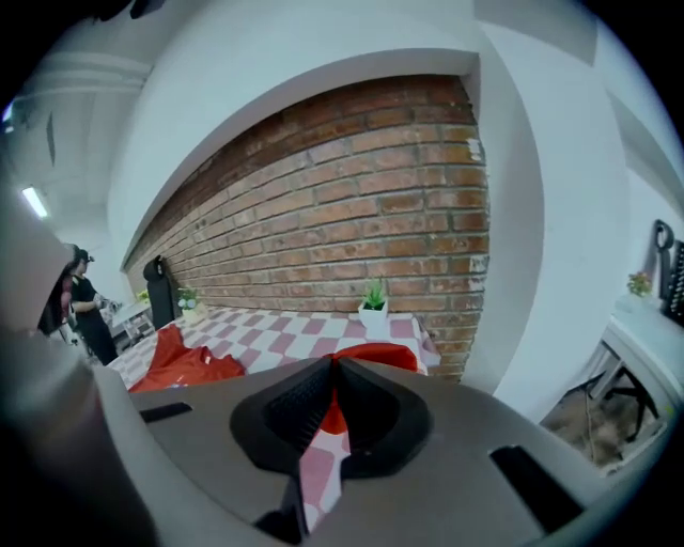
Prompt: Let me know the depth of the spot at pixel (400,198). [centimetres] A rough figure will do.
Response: About 38 centimetres from the camera.

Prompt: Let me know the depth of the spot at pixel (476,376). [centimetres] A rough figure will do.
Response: About 39 centimetres from the camera.

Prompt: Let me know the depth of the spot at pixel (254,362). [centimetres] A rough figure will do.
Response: About 37 centimetres from the camera.

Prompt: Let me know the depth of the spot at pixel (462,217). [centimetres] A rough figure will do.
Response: About 35 centimetres from the camera.

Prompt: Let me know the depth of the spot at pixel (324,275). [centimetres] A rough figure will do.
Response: About 52 centimetres from the camera.

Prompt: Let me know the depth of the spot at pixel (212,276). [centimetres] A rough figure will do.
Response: About 71 centimetres from the camera.

